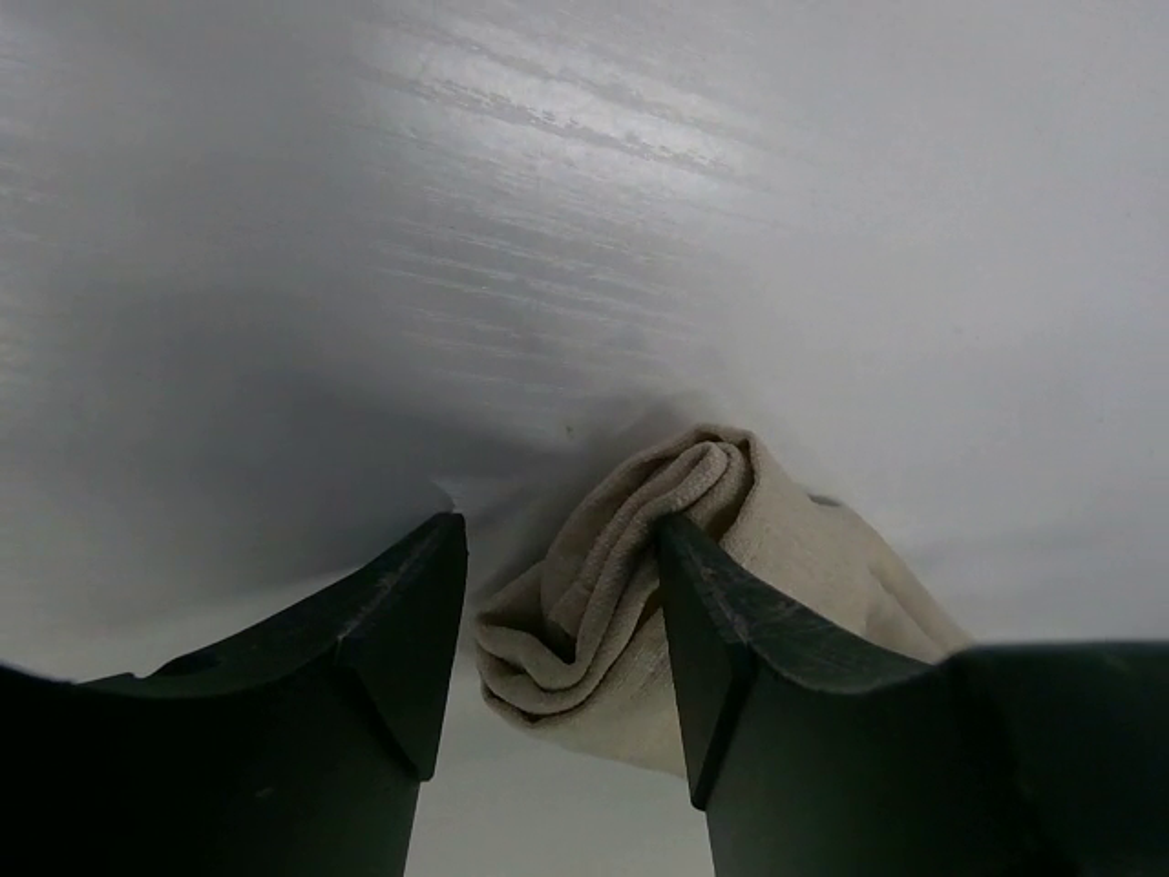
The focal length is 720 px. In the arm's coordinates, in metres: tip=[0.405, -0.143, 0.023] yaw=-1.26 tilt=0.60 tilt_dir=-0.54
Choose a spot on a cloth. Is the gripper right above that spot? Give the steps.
Cloth: pixel (574, 656)
Where the gripper would land: (561, 526)
Error right in the image ≈ -0.005 m
Error up in the image ≈ -0.022 m
Image right, in the arm's axes = (cos(yaw), sin(yaw)) = (cos(-1.26), sin(-1.26)) = (0.306, -0.952)
Image up, in the arm's axes = (-sin(yaw), cos(yaw)) = (0.952, 0.306)
Move = error right * image right + error up * image up = -0.005 * (0.306, -0.952) + (-0.022) * (0.952, 0.306) = (-0.022, -0.002) m
New position = tip + move = (0.405, -0.143) + (-0.022, -0.002) = (0.383, -0.145) m
Distance to move = sqrt((-0.022)^2 + (-0.002)^2) = 0.022 m
Lined up (within 0.02 m)? 0.022 >= 0.02, so no
